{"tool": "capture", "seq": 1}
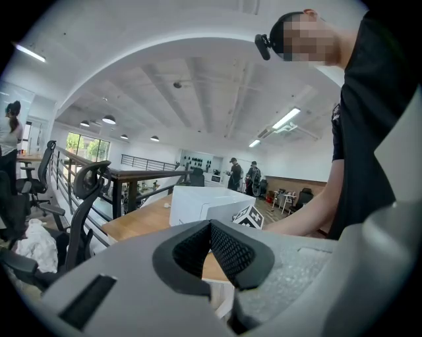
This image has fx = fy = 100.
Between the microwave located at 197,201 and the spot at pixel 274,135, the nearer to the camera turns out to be the microwave located at 197,201.
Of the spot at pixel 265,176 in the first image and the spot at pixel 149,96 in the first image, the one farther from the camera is the spot at pixel 265,176 in the first image.
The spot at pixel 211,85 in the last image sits 249 centimetres from the camera.
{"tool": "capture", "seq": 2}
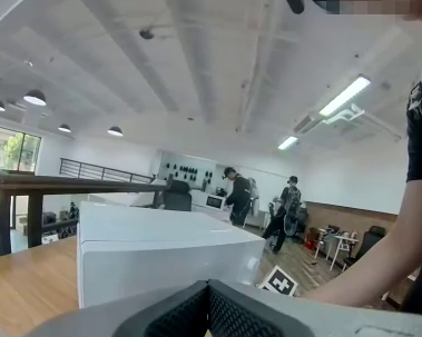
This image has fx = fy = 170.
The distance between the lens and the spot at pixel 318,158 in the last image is 501 centimetres.
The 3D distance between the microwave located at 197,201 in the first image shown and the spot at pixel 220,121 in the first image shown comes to 501 centimetres.
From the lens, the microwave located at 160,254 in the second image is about 25 centimetres away.
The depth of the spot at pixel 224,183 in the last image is 561 centimetres.
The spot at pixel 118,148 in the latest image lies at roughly 593 centimetres from the camera.
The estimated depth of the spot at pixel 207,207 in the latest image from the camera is 283 centimetres.
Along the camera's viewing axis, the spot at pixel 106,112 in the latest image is 612 centimetres out.
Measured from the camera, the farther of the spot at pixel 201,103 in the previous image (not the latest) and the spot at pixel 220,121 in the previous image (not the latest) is the spot at pixel 220,121 in the previous image (not the latest).
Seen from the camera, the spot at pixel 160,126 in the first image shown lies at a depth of 576 centimetres.
